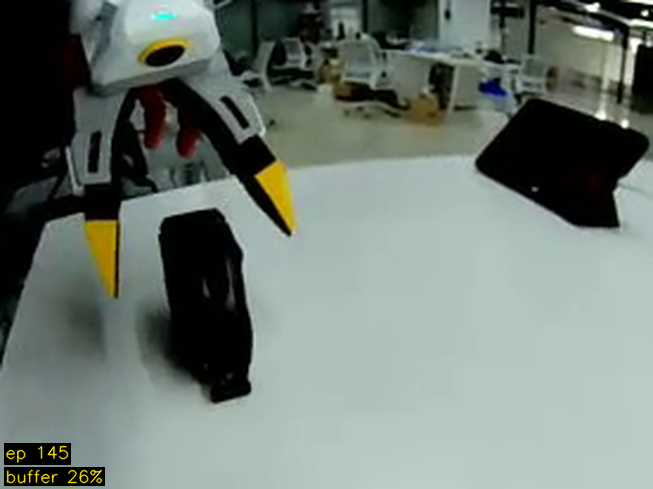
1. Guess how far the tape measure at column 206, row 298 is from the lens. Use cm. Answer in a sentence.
It's 29.2 cm away.
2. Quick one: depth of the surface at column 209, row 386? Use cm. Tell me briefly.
Estimated at 28.0 cm.
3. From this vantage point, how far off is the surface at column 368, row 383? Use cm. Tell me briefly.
27.3 cm from the camera.
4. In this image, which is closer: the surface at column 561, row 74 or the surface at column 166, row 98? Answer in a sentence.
It's the surface at column 166, row 98.
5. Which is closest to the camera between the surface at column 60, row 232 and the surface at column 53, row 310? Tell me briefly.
The surface at column 53, row 310, I think.
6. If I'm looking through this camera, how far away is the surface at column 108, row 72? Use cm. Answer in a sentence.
The camera is 26.1 cm from the surface at column 108, row 72.
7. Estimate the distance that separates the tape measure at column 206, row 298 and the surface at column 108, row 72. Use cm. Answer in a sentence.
It comes to 15.0 cm.
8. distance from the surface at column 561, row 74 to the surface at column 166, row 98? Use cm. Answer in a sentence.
I get 595.8 cm.
